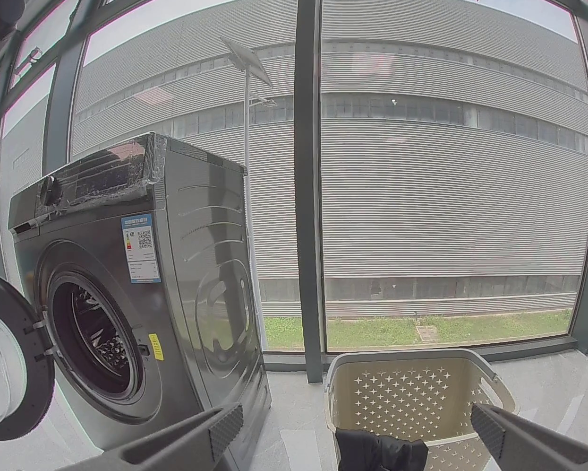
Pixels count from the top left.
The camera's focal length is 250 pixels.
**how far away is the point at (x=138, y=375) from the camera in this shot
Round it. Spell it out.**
Forty-four centimetres

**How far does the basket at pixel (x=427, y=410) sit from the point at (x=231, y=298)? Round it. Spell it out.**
Sixty-two centimetres

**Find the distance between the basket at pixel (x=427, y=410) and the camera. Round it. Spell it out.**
Fifty centimetres

